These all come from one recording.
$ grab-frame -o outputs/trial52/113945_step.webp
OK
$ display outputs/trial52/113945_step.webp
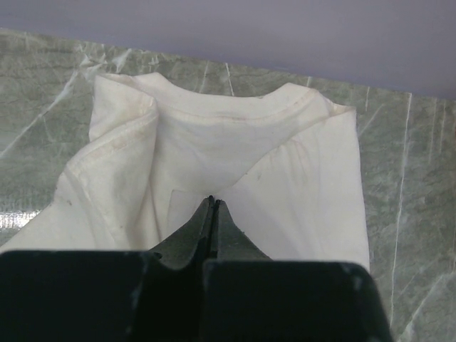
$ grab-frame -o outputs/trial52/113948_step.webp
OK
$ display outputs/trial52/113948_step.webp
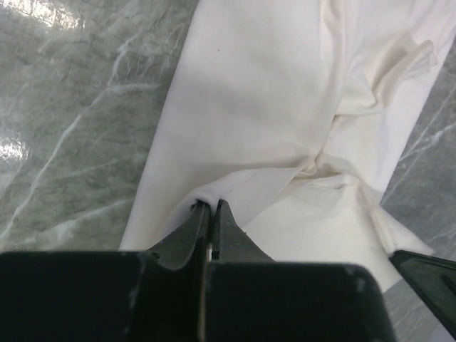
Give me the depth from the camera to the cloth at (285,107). 7.9 inches.
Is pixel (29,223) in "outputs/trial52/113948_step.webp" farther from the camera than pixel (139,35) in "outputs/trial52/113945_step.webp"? No.
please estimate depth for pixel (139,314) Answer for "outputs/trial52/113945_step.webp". 1.4 inches.
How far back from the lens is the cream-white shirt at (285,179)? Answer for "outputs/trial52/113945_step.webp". 10.0 inches.
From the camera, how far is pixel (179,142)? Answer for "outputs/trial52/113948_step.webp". 7.2 inches.
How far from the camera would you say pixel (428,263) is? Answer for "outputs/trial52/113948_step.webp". 8.5 inches.
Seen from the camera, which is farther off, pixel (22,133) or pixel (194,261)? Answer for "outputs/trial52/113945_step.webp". Pixel (22,133).
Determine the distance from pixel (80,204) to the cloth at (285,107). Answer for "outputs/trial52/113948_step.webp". 6.0 inches.
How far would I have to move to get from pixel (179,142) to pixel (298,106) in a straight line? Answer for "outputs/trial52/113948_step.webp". 3.6 inches.
